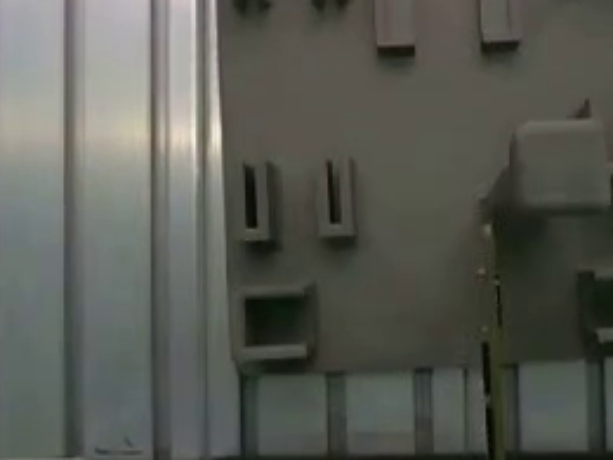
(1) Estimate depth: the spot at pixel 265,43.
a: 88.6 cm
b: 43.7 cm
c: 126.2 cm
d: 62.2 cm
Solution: b
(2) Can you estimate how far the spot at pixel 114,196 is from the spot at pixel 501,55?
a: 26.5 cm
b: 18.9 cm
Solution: b
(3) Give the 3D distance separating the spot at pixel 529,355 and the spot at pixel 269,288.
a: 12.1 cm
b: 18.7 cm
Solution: a
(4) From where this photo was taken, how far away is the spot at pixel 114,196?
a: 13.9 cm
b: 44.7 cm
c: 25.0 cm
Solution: b
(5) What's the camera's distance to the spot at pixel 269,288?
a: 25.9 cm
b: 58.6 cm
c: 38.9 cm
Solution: c
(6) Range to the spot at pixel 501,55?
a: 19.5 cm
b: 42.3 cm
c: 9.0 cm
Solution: b
